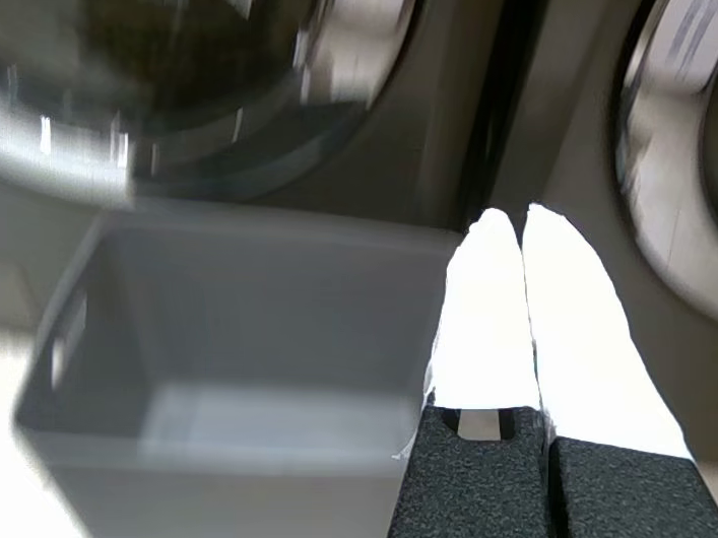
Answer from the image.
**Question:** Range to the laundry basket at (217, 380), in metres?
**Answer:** Roughly 0.872 metres

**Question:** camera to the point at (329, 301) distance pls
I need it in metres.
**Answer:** Roughly 0.765 metres

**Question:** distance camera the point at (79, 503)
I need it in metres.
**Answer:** Roughly 0.581 metres

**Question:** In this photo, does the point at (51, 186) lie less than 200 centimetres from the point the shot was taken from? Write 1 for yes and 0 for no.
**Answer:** 1

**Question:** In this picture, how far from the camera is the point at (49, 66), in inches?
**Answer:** Roughly 24.4 inches

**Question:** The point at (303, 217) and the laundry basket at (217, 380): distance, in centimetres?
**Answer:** Roughly 29.0 centimetres

